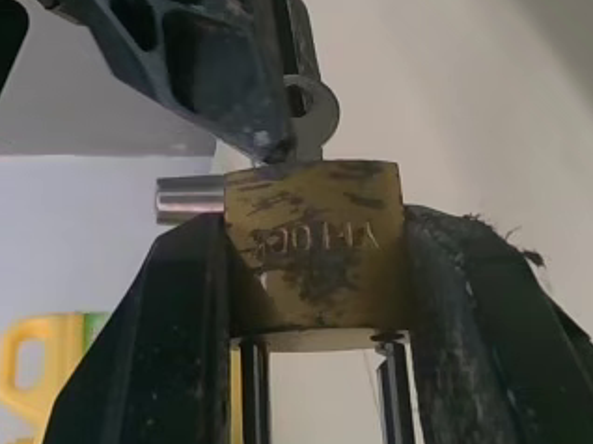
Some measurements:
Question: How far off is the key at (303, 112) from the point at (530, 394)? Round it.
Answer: 5 cm.

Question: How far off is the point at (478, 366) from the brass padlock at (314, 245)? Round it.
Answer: 3 cm.

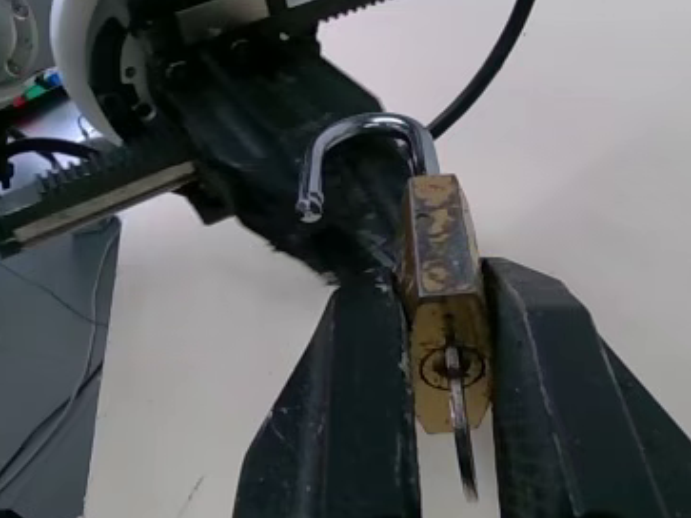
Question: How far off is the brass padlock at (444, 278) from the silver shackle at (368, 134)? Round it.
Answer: 4 cm.

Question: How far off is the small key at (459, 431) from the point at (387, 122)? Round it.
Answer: 5 cm.

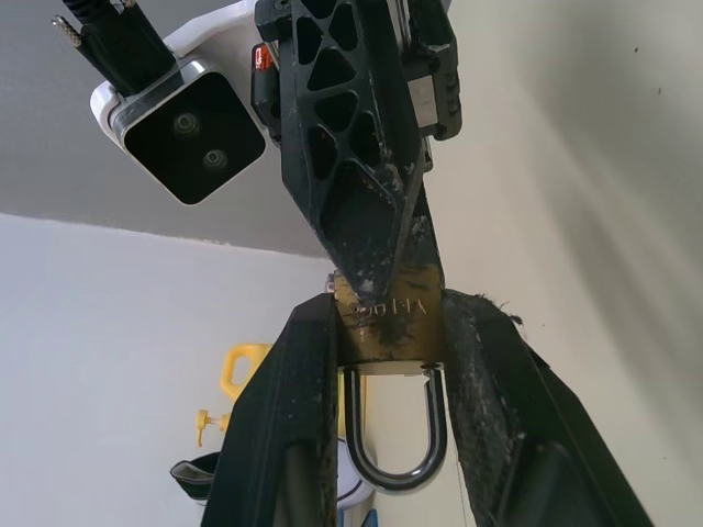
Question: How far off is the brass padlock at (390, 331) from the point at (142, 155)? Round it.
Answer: 11 cm.

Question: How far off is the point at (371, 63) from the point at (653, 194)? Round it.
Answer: 16 cm.

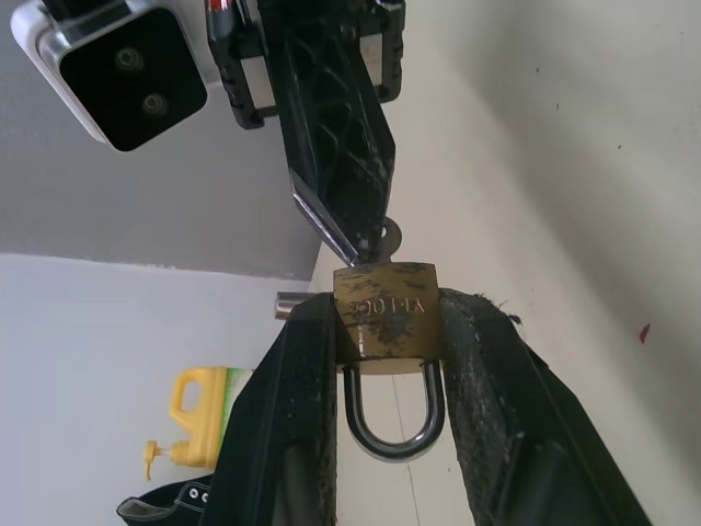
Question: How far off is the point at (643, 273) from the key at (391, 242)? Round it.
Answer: 10 cm.

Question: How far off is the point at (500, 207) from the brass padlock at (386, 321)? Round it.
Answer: 18 cm.

